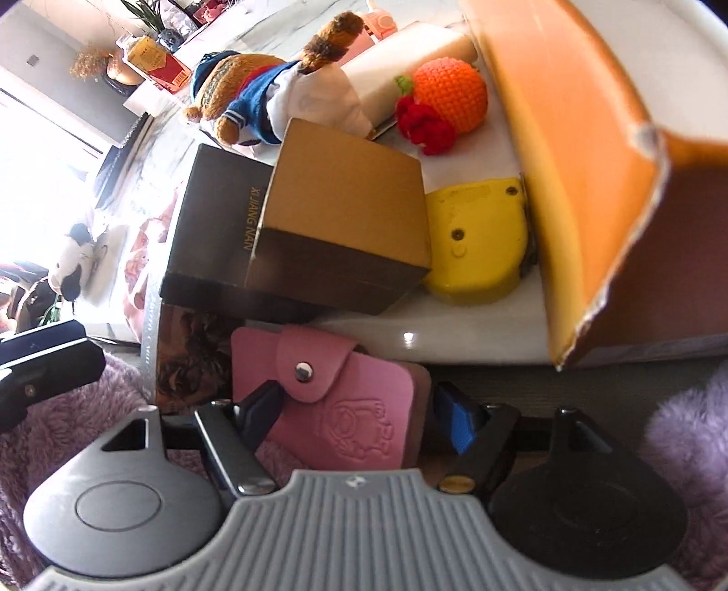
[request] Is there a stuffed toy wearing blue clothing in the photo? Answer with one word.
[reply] Yes
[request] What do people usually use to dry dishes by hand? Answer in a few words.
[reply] A dish towel
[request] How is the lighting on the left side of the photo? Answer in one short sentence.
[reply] The upper left side is very bright and washed out.
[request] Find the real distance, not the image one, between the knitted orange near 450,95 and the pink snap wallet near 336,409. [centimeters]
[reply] 15.6
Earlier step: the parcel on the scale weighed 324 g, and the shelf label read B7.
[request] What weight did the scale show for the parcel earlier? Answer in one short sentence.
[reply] The scale showed 324 g.
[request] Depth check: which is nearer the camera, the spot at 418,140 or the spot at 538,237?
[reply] spot at 538,237
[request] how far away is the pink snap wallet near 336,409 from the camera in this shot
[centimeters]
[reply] 14.3
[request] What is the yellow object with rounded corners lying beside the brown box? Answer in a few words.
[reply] A tape measure
